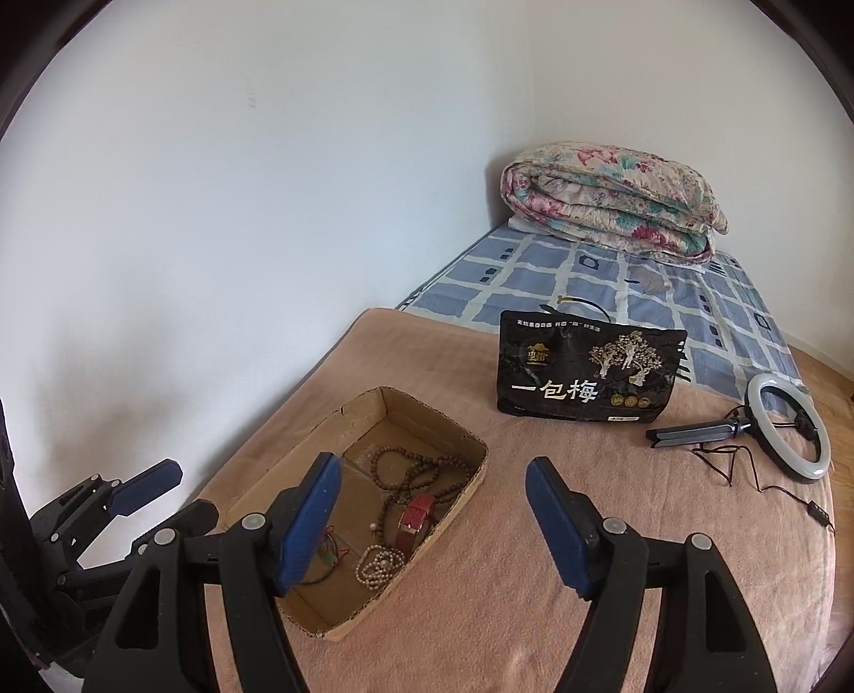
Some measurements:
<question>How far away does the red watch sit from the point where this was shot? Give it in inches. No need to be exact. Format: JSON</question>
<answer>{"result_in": 11}</answer>
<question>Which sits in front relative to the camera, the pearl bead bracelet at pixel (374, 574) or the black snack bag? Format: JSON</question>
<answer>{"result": "pearl bead bracelet"}</answer>
